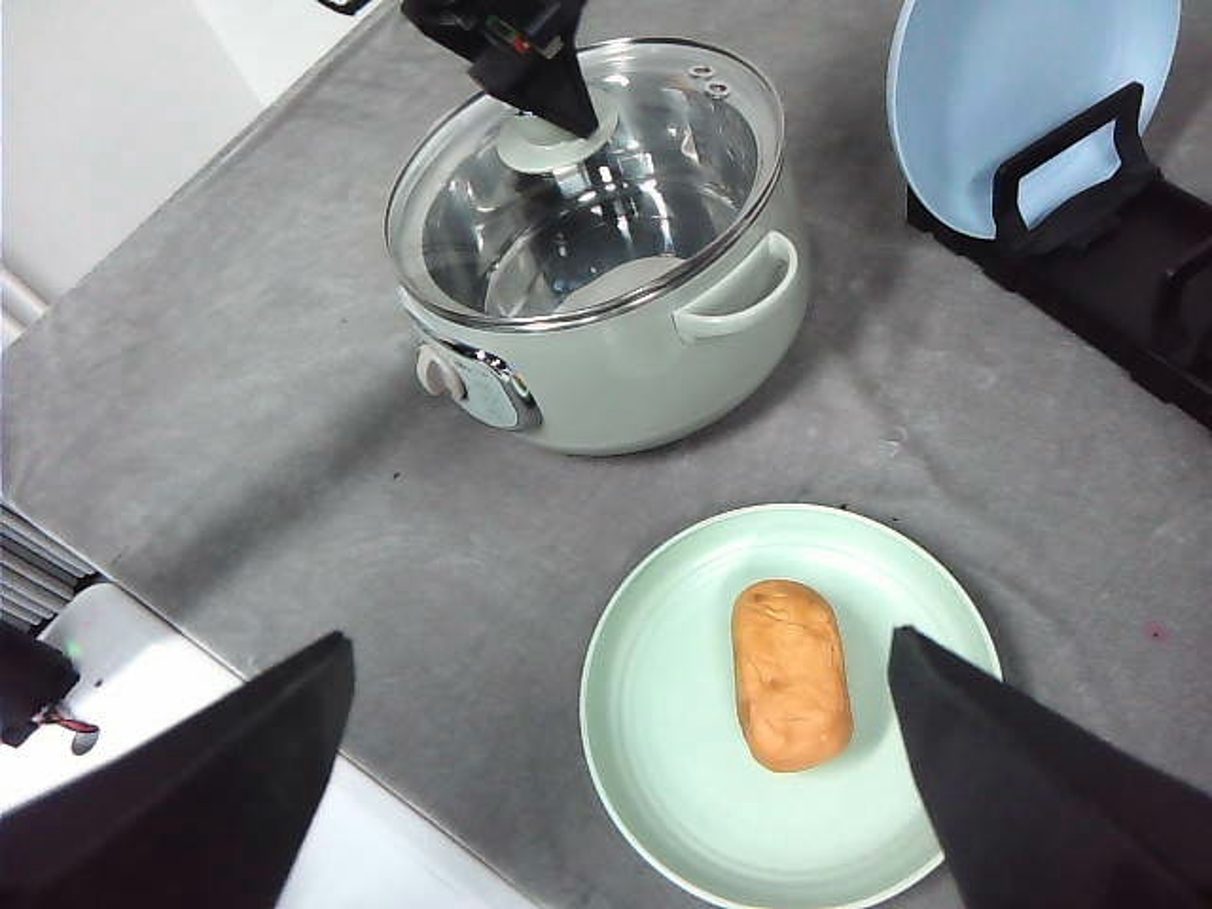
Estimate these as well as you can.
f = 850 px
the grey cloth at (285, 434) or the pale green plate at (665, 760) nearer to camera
It's the pale green plate.

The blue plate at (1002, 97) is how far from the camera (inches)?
Estimated at 20.2 in.

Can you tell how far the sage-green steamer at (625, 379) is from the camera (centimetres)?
45.5 cm from the camera.

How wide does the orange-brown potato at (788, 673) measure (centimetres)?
The orange-brown potato at (788, 673): about 5.1 cm.

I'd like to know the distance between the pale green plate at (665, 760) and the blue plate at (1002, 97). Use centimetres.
Close to 42.6 cm.

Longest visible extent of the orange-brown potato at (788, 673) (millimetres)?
90 mm end to end.

